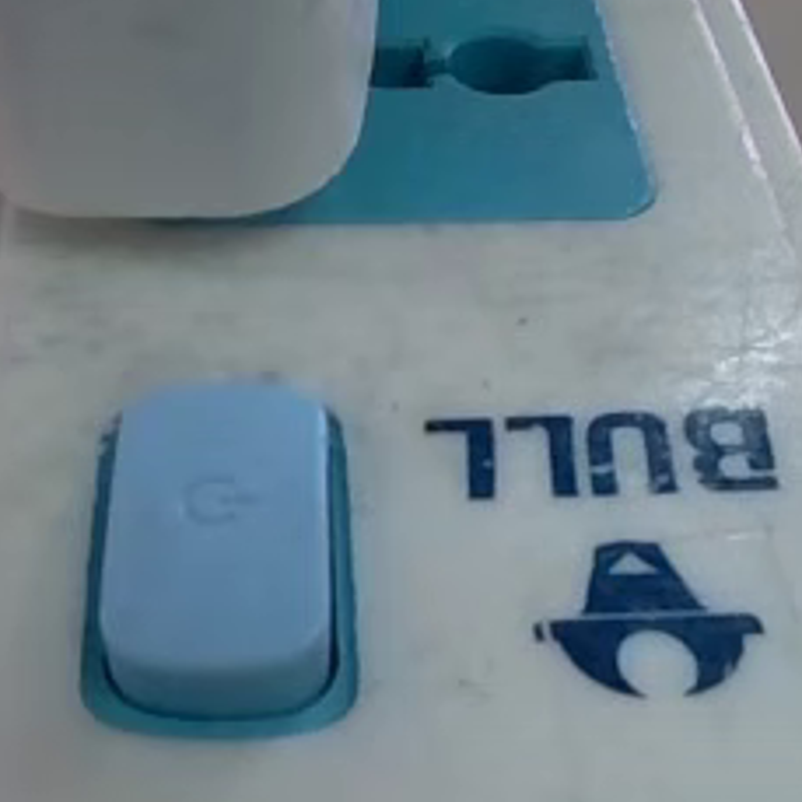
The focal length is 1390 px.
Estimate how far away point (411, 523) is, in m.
0.070
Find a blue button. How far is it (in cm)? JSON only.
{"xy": [215, 600], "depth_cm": 6.4}
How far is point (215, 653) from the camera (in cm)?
6.3
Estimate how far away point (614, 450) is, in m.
0.073
